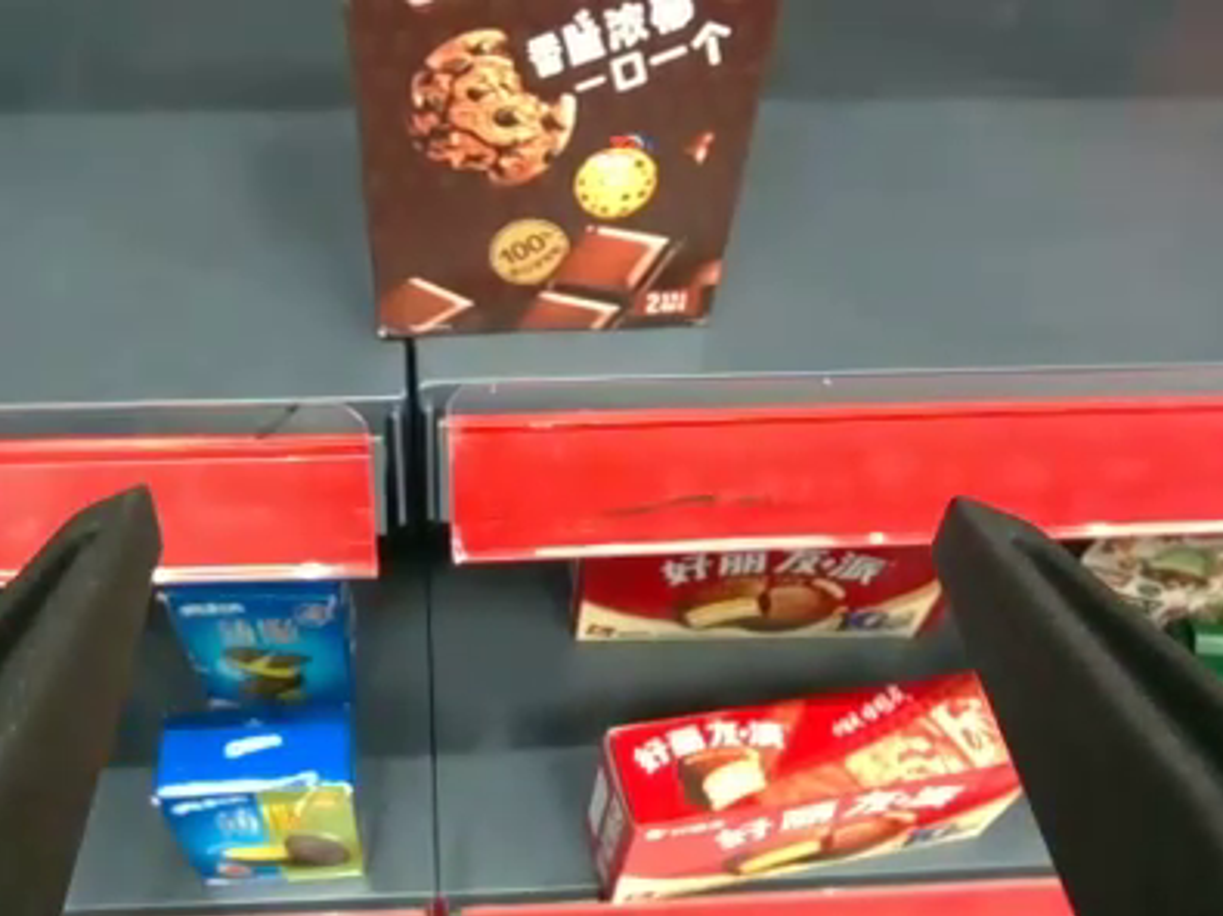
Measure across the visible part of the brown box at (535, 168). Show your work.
True size ≈ 9.6 cm
Edges: (363, 168), (744, 168)
Size in pixels = 744 - 363 = 381 px
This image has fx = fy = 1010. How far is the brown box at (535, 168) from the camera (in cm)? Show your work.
Distance = focal length * true size / size in pixels = 1010 * 9.6 / 381 = 25.4 cm
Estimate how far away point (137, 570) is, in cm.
11.9
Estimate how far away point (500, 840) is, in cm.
61.9
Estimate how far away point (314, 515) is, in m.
0.277
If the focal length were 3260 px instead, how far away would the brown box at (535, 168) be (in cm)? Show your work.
Distance = focal length * true size / size in pixels = 3260 * 9.6 / 381 = 82.1 cm
